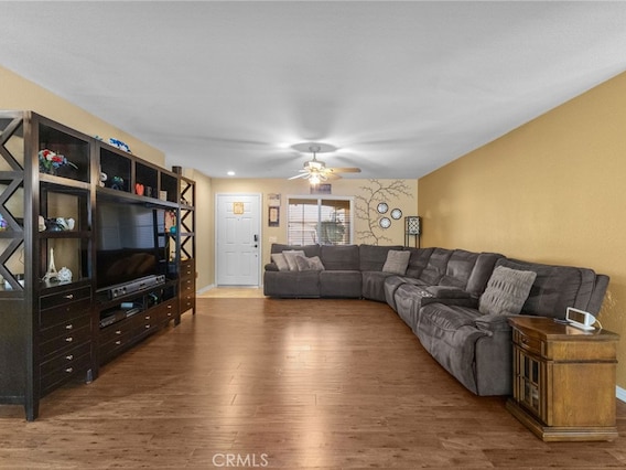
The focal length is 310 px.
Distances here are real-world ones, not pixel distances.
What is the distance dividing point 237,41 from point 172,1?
1.41 feet

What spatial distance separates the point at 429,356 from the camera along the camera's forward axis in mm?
3081

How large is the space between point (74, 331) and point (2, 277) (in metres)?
0.60

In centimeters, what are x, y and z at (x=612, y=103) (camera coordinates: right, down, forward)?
(238, -105, 240)

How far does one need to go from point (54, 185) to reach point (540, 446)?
12.8 ft

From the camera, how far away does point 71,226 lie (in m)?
2.64

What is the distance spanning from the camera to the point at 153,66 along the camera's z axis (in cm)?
232

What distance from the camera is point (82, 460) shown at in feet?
5.64

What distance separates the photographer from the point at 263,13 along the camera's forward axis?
1750mm

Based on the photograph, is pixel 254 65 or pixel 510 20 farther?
pixel 254 65

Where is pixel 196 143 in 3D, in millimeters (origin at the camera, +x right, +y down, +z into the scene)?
(-1630, -1276, 4323)

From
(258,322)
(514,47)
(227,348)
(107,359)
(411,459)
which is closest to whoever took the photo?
(411,459)

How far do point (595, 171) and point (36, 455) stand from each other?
4409 millimetres

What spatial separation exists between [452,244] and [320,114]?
11.7 feet

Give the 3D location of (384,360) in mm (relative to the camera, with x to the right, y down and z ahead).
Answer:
(700, 1229, 2989)

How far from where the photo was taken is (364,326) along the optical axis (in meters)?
4.11

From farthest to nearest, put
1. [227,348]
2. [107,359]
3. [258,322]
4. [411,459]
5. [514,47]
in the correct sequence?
1. [258,322]
2. [227,348]
3. [107,359]
4. [514,47]
5. [411,459]

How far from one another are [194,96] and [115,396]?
2.58 m

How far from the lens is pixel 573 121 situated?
277cm

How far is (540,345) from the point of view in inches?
74.3

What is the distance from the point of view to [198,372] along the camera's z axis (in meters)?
2.76

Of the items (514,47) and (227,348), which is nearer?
(514,47)

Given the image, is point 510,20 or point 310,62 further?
point 310,62
